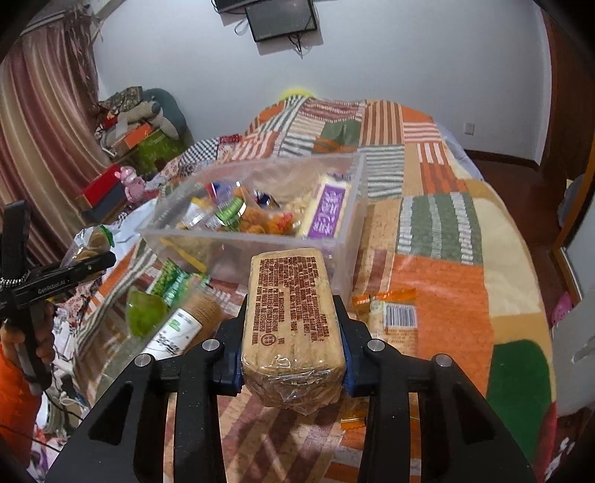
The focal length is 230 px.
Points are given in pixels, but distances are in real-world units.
Measure how far the spot at (465,375) and the spot at (112,145) are from each other. Roughly is fine.
Answer:
About 190 centimetres apart.
The spot at (244,277) and the spot at (112,145): which of them is farther from the lens?
Answer:
The spot at (112,145), it's more distant.
Assess if the spot at (311,241) is at a larger distance from the camera than the spot at (121,183). (yes/no)
Answer:
No.
What depth does the camera see the spot at (460,365) at? Roughly is fine.
Answer:
It's 12 centimetres away.
How much distance separates the camera from the spot at (465,375)? Roughly is fine.
Answer:
Its depth is about 5 centimetres.
Work out how far the spot at (241,438) is from the camera's viewpoint. Roughly is fine.
Answer:
11 centimetres from the camera.
